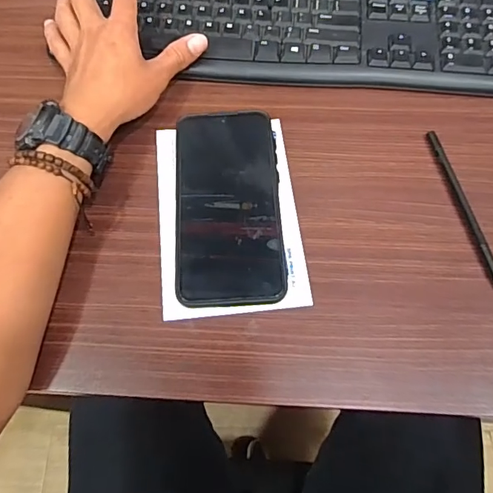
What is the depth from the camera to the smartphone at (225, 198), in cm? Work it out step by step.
Edge pixels: (223, 113), (232, 305)
Physical size across the line of sight ≈ 15.1 cm
Apparent size = √((232 - 223)² + (305 - 113)²) = 192 px
Focal length ≈ 460 px
Depth = focal length × physical size / apparent size = 460 × 15.1 / 192 = 36.2 cm
